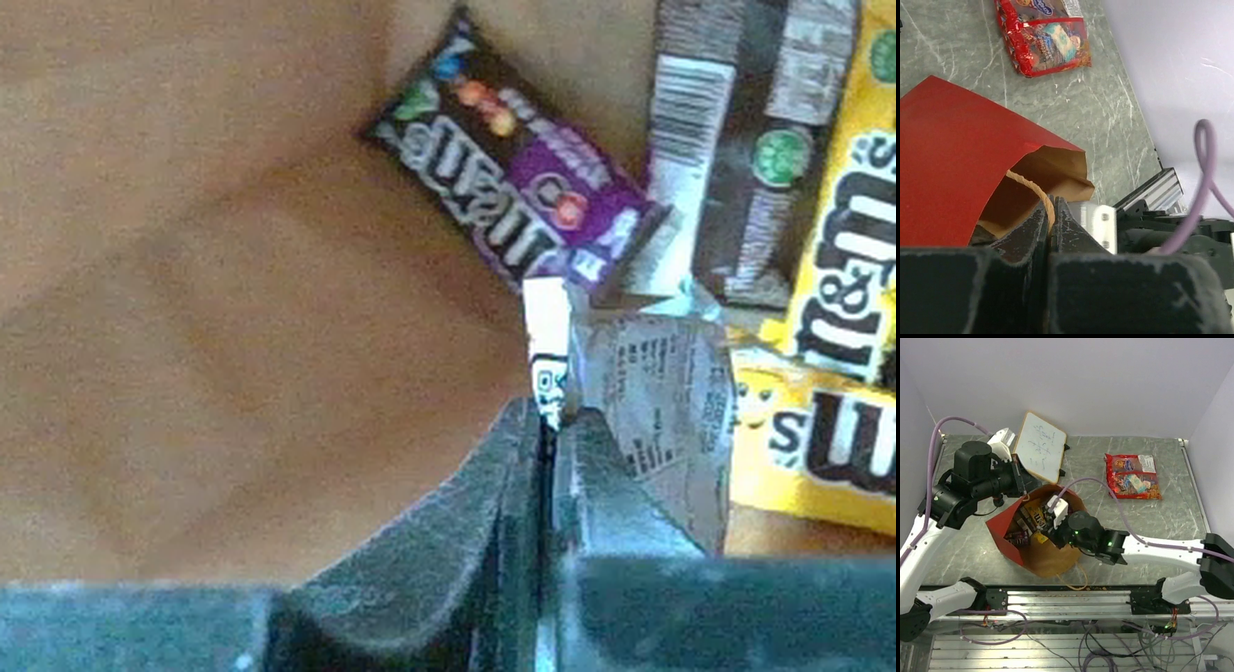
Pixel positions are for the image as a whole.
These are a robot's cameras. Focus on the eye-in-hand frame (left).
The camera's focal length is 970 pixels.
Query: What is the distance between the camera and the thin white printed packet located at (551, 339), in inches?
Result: about 5.5in
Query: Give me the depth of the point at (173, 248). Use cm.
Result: about 28.2cm
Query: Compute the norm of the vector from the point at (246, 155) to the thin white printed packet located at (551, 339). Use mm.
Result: about 182mm
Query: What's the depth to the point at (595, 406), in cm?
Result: about 14.5cm
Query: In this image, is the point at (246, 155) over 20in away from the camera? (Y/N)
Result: N
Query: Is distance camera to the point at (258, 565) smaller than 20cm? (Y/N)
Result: N
